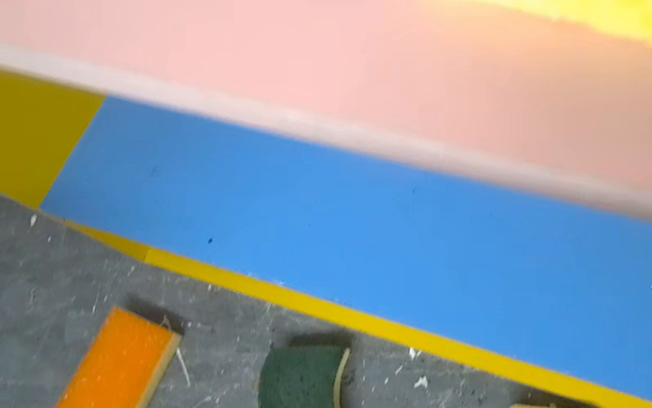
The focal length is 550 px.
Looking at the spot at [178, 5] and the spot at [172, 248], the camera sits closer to the spot at [178, 5].
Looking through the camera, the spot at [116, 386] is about 55.4 cm away.
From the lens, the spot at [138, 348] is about 56.0 cm away.
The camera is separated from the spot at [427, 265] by 36.6 cm.
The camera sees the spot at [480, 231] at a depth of 36.0 cm.
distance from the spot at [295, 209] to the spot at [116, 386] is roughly 24.8 cm
